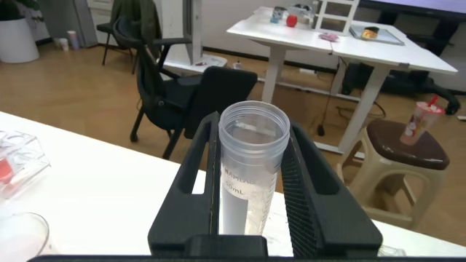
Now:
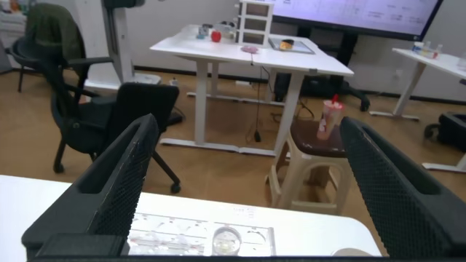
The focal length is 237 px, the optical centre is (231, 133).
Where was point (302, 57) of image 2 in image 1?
[389, 49]
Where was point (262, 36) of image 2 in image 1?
[343, 22]
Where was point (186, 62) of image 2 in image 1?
[250, 46]
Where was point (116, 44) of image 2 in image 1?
[191, 25]
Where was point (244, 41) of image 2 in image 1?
[321, 27]
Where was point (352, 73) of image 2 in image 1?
[454, 70]
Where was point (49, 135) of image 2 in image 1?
[127, 107]
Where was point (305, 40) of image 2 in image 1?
[391, 28]
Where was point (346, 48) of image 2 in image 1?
[440, 38]
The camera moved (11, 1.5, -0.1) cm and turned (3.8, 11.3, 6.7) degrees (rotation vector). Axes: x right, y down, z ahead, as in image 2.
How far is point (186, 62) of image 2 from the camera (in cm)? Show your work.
In image 1: (250, 46)
Lens distortion: small
Without the rotation = (250, 46) rotated by (-3.8, -11.3, -6.7) degrees = (194, 64)
Shift in x = 194 - 186 = 8 px, too small to triangulate
Depth: about 310.8 cm
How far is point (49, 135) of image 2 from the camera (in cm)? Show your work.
In image 1: (127, 107)
Lens distortion: small
Without the rotation = (127, 107) rotated by (-3.8, -11.3, -6.7) degrees = (64, 137)
Shift in x = 64 - 49 = 15 px
Pixels from centre = 64 - 231 = -167 px
Depth = (focal length * move right - pixels from centre * move ahead) / shift = (237 * 11 - (-167) * (-0.1)) / 15 = (2607 - 16.7) / 15 = 2590.3 / 15 = 172.7 cm
